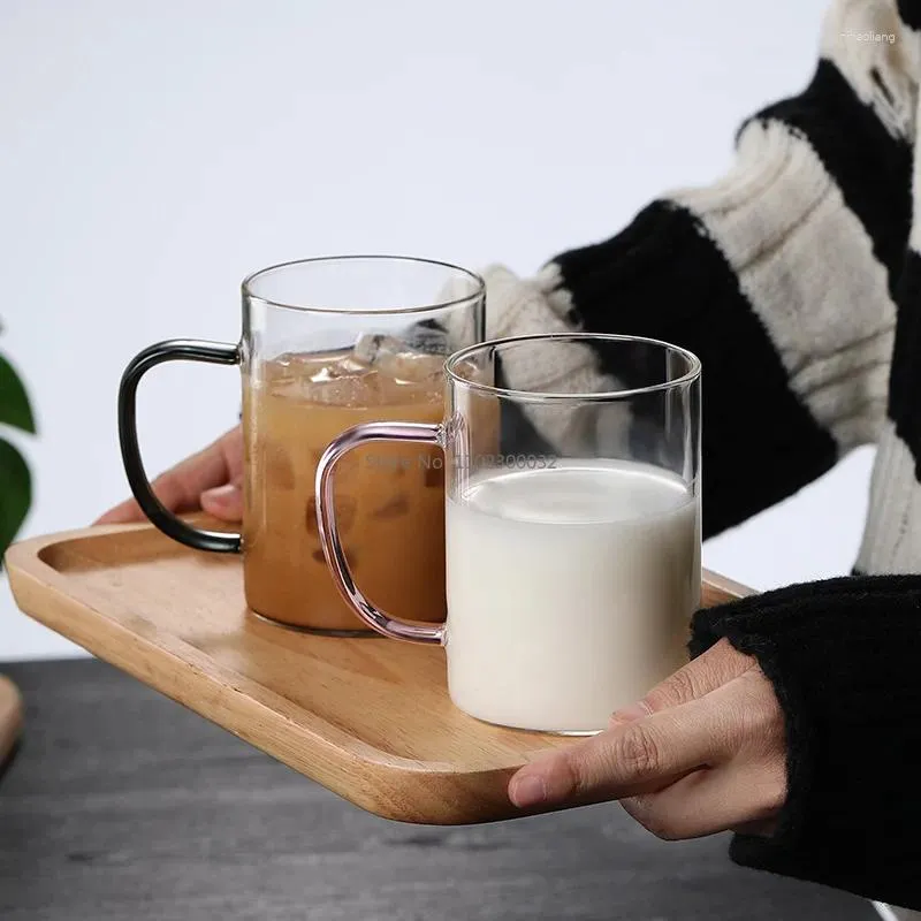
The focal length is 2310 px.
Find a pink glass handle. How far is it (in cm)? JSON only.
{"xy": [332, 524], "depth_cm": 75.1}
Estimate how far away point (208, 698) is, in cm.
75.1
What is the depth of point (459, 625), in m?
0.72
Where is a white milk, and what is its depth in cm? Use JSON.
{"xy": [569, 592], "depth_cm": 69.2}
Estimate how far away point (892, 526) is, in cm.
90.9
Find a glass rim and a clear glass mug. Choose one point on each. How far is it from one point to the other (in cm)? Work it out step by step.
Glass rim: at (571, 396), depth ≈ 68.9 cm
Clear glass mug: at (552, 526), depth ≈ 68.8 cm
Gap across the image ≈ 3.9 cm
Depth gap = 68.9 - 68.8 = 0.1 cm
Straight-line distance = √(gap across the image² + depth gap²) = √(3.9² + 0.1²) = 3.9 cm
